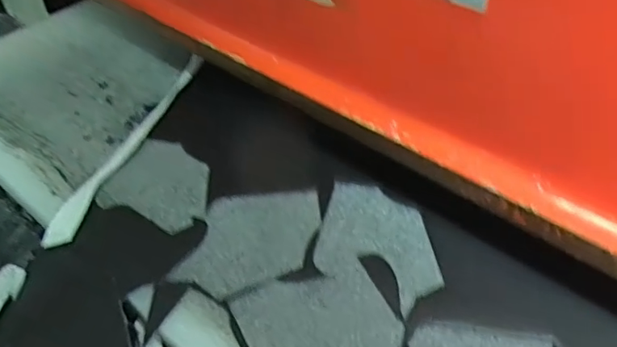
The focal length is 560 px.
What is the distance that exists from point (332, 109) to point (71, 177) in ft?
0.892

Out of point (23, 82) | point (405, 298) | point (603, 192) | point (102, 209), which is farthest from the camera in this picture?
point (23, 82)

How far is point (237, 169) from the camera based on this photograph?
0.547 meters

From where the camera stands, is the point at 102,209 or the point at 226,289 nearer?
the point at 226,289

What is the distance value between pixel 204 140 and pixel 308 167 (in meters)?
0.117

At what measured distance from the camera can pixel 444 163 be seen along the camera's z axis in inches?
17.65

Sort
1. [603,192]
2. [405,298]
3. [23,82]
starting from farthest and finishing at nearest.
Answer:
[23,82] > [405,298] > [603,192]

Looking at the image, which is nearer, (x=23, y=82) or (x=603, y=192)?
(x=603, y=192)

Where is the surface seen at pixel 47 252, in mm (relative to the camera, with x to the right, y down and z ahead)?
(-234, 71, 501)

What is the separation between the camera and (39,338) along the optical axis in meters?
0.449

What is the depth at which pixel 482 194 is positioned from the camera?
1.444ft

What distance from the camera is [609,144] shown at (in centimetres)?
37.4

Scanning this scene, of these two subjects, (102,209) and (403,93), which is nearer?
(403,93)

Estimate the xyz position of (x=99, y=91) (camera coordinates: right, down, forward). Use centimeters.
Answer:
(-23.7, -9.3, 63.4)

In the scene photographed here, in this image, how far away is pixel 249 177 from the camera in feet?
1.771

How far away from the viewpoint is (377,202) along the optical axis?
512mm

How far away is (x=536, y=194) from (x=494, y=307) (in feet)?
0.310

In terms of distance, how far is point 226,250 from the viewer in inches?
19.00

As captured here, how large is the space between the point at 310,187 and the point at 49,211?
246 mm

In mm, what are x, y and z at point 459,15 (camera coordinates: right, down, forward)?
(105, -110, 389)

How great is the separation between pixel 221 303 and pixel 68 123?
0.967 feet

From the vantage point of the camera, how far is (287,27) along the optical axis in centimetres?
51.9

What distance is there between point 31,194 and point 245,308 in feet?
0.849
